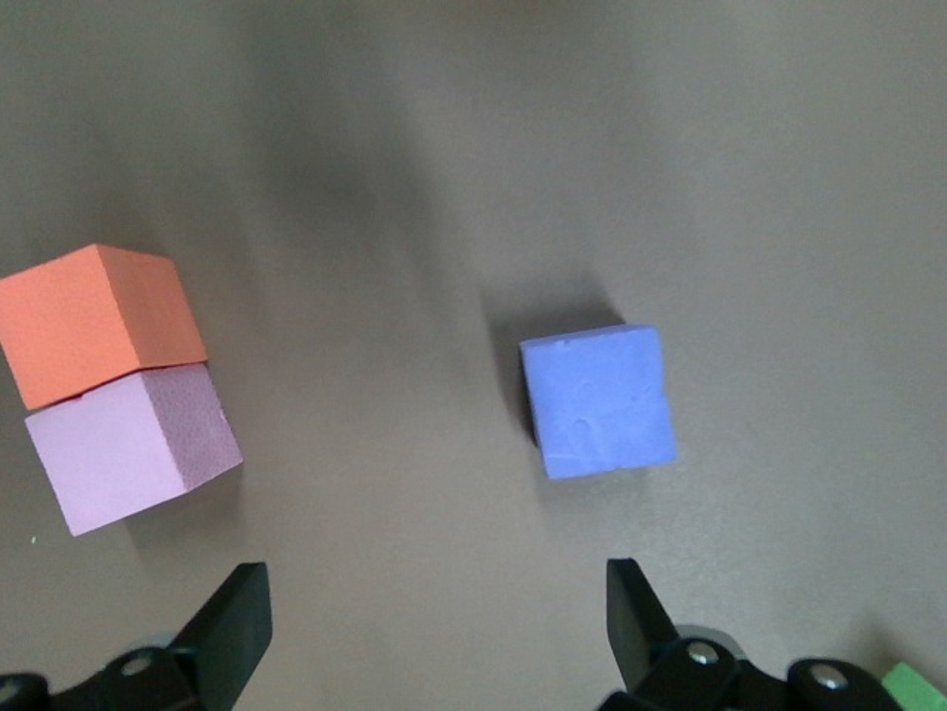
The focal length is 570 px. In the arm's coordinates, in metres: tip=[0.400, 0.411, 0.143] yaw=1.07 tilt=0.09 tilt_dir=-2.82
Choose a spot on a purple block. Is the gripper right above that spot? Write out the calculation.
Purple block: at (122, 449)
Spot straight below the gripper: (472, 452)
Gap right in the image ~ -0.157 m
Gap up in the image ~ 0.013 m
Image right, in the arm's axes = (cos(yaw), sin(yaw)) = (cos(1.07), sin(1.07)) = (0.480, 0.877)
Image up, in the arm's axes = (-sin(yaw), cos(yaw)) = (-0.877, 0.480)
Move = gap right * image right + gap up * image up = -0.157 * (0.480, 0.877) + 0.013 * (-0.877, 0.480) = (-0.087, -0.131) m
New position = tip + move = (0.400, 0.411) + (-0.087, -0.131) = (0.313, 0.280) m
Length of the move = sqrt((-0.087)**2 + (-0.131)**2) = 0.157 m
Lined up (within 0.02 m)? 0.157 >= 0.02, so no
